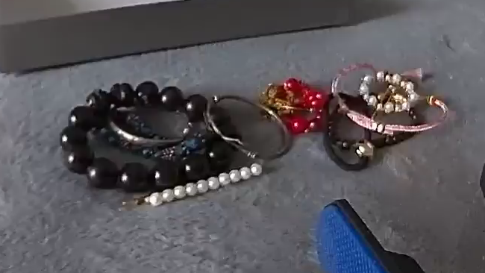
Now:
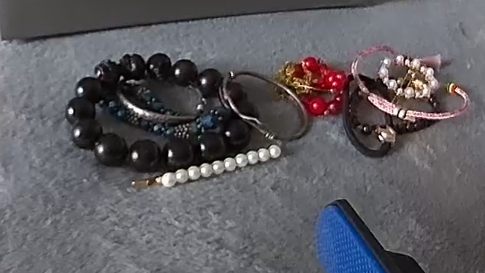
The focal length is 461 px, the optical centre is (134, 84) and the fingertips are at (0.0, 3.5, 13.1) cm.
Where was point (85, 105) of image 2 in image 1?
[78, 132]
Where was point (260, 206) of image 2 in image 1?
[242, 221]
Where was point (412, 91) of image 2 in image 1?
[392, 106]
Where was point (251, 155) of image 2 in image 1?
[233, 174]
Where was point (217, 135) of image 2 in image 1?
[201, 156]
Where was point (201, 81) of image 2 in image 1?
[187, 106]
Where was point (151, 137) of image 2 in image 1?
[140, 160]
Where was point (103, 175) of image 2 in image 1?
[95, 197]
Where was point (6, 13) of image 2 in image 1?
[3, 48]
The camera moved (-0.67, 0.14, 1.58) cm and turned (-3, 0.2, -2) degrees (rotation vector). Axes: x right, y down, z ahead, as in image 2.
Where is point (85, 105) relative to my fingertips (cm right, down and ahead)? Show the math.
Same point in image 1: (78, 132)
Lens distortion: small
With the camera's turn undone = (78, 132) rotated by (3, -0.2, 2) degrees = (75, 106)
Parallax in x = 75 − 85 = -10 px
Pixels from centre = 75 − 134 = -59 px
Depth = (focal length × move right − pixels from centre × move ahead) ÷ parallax = (461 × (-0.67) − (-59) × 1.58) ÷ (-10) = (-308.87 − (-93.22)) ÷ (-10) = -215.65 ÷ (-10) = 21.6 cm
Right of the camera = (x − centre x) × depth ÷ focal length = (85 − 134) × 21.6 ÷ 461 = -2.3 cm
Down from the camera = (y − centre y) × depth ÷ focal length = (105 − 84) × 21.6 ÷ 461 = 1.0 cm
From the fingertips = (right, down, depth) − fingertips = (-2.3, 1.0, 21.6) − (0.0, 3.5, 13.1) = (-2.3, -2.5, 8.5) cm
Between the fingers? no
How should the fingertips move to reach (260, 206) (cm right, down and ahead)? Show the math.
Same point in image 1: (242, 221)
Lens distortion: small
With the camera's turn undone = (242, 221) rotated by (3, -0.2, 2) degrees = (234, 199)
Parallax in x = 234 − 260 = -26 px
Pixels from centre = 234 − 134 = 100 px
Depth = (focal length × move right − pixels from centre × move ahead) ÷ parallax = (461 × (-0.67) − 100 × 1.58) ÷ (-26) = (-308.87 − 158) ÷ (-26) = -466.87 ÷ (-26) = 18.0 cm
Right of the camera ≈ 5.2 cm
Down from the camera ≈ 5.1 cm
From the fingertips = (right, down, depth) − fingertips = (5.2, 5.1, 18.0) − (0.0, 3.5, 13.1) = (5.2, 1.6, 4.9) cm
Between the fingers? no
